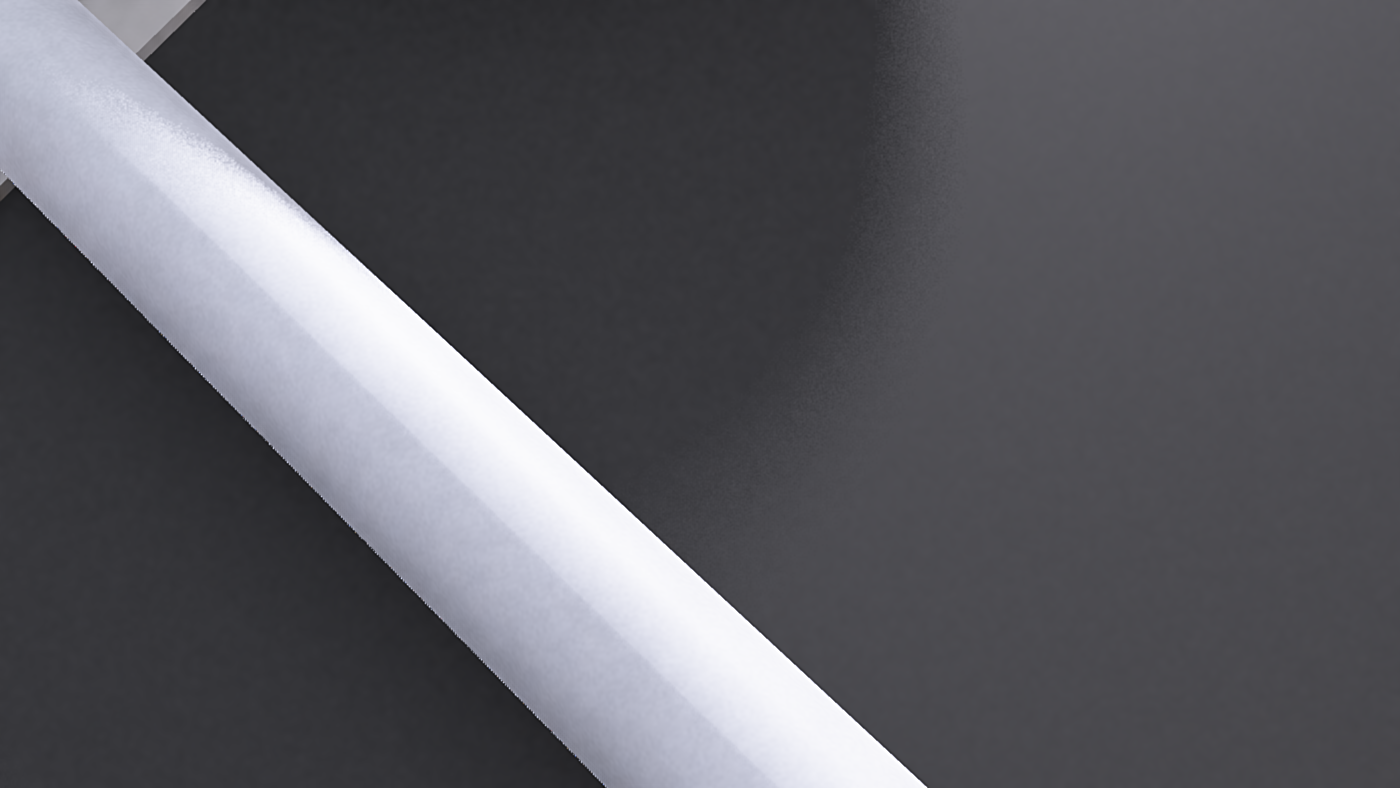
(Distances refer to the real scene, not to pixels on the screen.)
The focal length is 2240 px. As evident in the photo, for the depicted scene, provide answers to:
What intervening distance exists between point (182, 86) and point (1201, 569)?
16.8cm

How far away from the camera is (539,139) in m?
0.334

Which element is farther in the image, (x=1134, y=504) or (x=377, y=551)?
(x=1134, y=504)

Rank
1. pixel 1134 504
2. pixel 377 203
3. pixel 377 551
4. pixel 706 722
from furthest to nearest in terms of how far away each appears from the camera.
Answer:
pixel 377 203, pixel 1134 504, pixel 377 551, pixel 706 722

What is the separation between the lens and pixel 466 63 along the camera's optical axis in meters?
0.343

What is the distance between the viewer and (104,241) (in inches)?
11.56

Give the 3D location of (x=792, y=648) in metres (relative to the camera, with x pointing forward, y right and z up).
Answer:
(0.280, 0.012, -0.032)

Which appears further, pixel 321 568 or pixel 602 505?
pixel 321 568

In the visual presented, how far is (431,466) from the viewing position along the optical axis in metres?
0.264

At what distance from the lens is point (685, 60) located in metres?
0.343

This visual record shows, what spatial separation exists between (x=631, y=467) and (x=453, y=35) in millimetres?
87

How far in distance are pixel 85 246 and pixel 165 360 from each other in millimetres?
20

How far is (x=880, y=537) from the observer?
0.951 ft

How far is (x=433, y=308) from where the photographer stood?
0.314 metres

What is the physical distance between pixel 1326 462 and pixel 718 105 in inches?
4.10

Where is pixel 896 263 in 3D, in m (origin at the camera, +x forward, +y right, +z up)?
(0.318, 0.028, 0.019)

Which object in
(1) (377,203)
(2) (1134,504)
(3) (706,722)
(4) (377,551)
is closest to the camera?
(3) (706,722)

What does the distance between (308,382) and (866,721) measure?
80 millimetres

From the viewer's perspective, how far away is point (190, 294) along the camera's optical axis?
284 mm

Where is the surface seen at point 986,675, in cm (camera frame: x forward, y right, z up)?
(27.7, 3.5, -3.5)

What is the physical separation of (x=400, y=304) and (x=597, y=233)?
0.045 metres

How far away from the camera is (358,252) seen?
0.320 m
